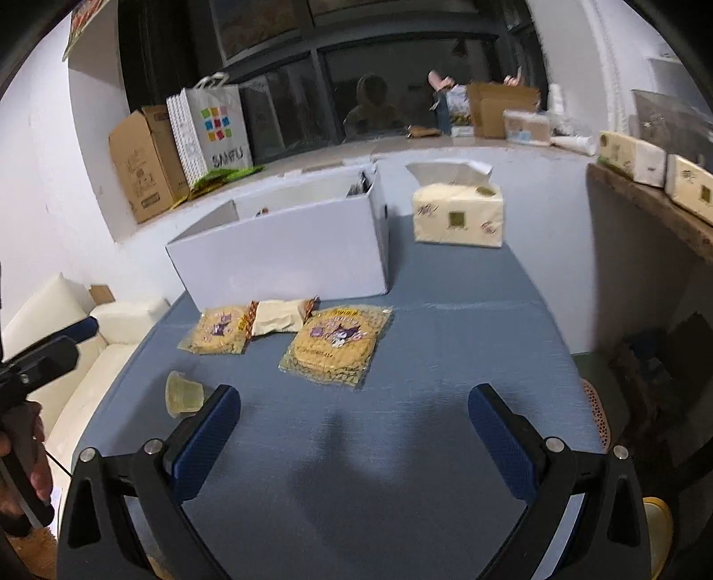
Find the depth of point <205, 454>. Maybe 0.073 metres.
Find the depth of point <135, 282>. Maybe 0.784 metres.
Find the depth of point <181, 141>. Maybe 0.675 metres.
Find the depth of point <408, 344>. Maybe 0.250 metres.
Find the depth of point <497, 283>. Maybe 0.291 metres.
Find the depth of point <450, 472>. Maybe 0.150 metres.
